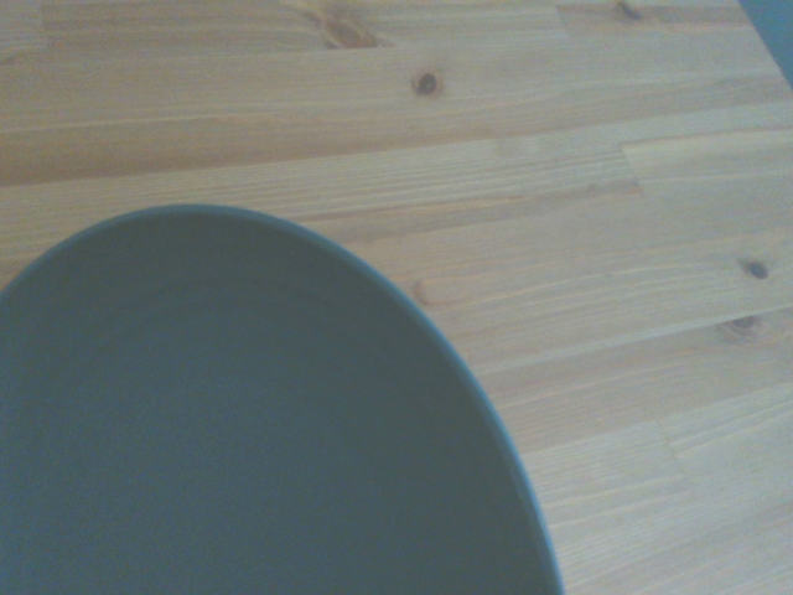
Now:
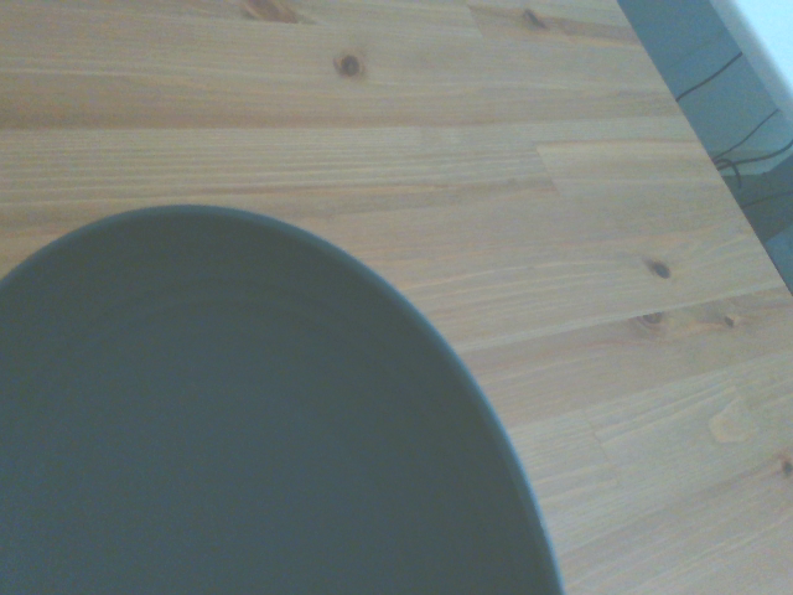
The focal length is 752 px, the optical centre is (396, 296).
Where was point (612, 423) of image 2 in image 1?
[689, 433]
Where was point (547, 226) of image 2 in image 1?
[628, 231]
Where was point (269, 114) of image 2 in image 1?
[346, 141]
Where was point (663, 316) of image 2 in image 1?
[756, 320]
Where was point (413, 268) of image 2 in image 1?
[482, 282]
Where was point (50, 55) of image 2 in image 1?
[150, 104]
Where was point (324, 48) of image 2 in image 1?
[401, 69]
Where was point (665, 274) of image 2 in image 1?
[762, 274]
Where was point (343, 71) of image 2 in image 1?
[421, 90]
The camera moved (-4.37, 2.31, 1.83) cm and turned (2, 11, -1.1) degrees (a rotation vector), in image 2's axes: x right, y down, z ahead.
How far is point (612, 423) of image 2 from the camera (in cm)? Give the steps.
Match in image 1: (689, 433)
Lens distortion: small
Corrected for the turn = (689, 433) rotated by (-2, -11, 1.1) degrees = (531, 456)
Shift in x = 531 - 612 = -81 px
Pixels from centre = 531 - 396 = 135 px
Depth = (focal length · move right - pixels from centre · move ahead) / shift = (752 · (-4.37) - 135 · 1.83) / (-81) = (-3286.24 - 247.05) / (-81) = -3533.29 / (-81) = 43.6 cm
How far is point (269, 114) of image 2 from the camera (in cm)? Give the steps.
Match in image 1: (346, 141)
Lens distortion: small
Corrected for the turn = (346, 141) rotated by (-2, -11, 1.1) degrees = (201, 161)
Shift in x = 201 - 269 = -68 px
Pixels from centre = 201 - 396 = -195 px
Depth = (focal length · move right - pixels from centre · move ahead) / shift = (752 · (-4.37) - (-195) · 1.83) / (-68) = (-3286.24 - (-356.85)) / (-68) = -2929.39 / (-68) = 43.1 cm
